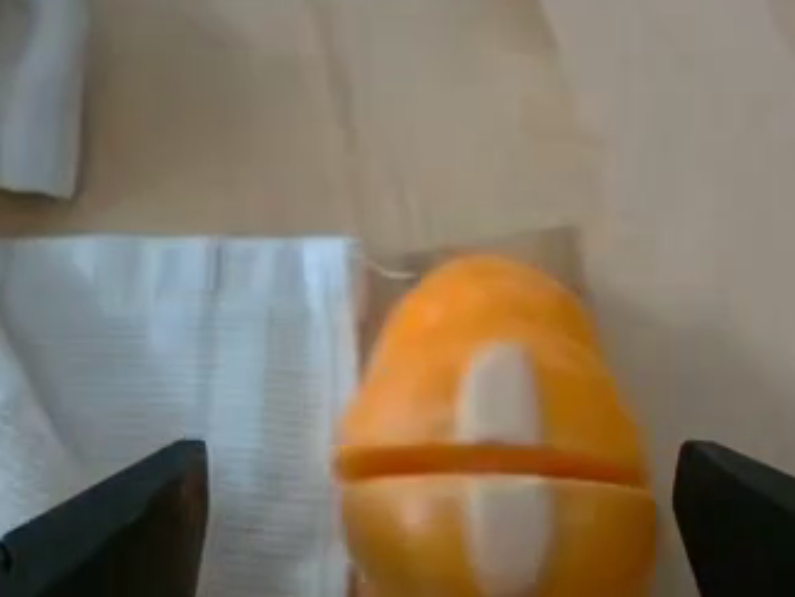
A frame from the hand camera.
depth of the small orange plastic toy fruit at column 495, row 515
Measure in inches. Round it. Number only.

4

